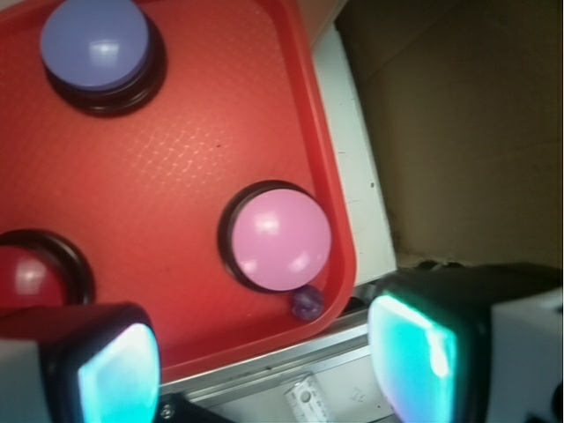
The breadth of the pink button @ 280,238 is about 3 inches.
